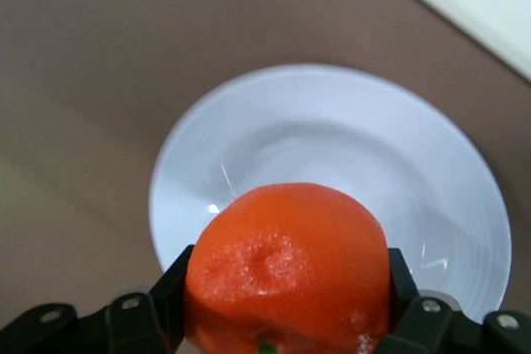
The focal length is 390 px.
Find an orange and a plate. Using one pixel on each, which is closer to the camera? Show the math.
Orange: at (289, 277), depth ≈ 11.2 cm
Plate: at (342, 129), depth ≈ 22.2 cm
Depths: 11.2 < 22.2
Closer: orange
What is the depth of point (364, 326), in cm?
11.4
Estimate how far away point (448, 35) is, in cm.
21.3
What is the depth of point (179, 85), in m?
0.26
